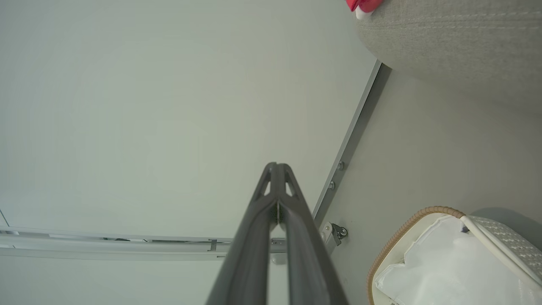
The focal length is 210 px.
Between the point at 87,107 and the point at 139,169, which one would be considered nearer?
the point at 87,107

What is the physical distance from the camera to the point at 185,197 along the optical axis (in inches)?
30.57

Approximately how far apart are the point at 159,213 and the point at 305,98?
2.261 ft

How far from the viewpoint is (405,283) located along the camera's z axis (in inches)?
16.81

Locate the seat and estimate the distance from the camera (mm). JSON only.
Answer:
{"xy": [457, 42], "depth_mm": 176}

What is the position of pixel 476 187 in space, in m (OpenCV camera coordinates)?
(0.417, 0.073, 0.403)

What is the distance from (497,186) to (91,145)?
3.344 ft

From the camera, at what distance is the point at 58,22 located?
18.49 inches

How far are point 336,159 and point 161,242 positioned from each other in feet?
2.544

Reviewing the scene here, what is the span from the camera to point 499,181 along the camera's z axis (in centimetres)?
36.7

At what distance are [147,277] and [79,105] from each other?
0.586 metres

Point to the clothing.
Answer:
(363, 5)

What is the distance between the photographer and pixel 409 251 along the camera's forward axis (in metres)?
0.408

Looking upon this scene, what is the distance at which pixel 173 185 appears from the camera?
74.4cm

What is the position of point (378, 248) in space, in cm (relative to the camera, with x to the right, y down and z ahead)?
(33.5, 29.9, 63.3)

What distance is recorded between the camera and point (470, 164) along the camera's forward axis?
0.420 meters

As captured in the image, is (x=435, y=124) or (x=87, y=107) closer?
(x=435, y=124)

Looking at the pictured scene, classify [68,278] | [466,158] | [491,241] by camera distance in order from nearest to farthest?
[491,241] < [466,158] < [68,278]

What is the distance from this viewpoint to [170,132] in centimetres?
64.9
